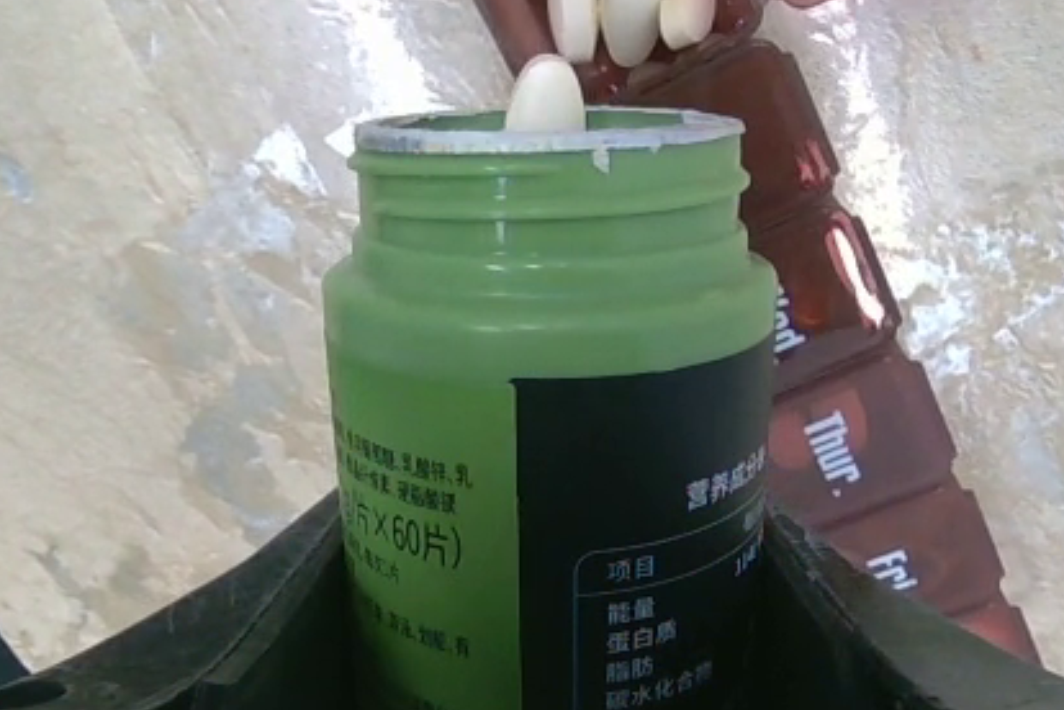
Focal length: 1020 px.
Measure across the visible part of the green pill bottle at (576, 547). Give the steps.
Physical size ≈ 4.5 cm
Edge pixels: (345, 547), (759, 547)
Size in the image = 759 − 345 = 414 px
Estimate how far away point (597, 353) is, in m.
0.09
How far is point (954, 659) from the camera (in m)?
0.09
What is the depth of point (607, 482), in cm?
9.4
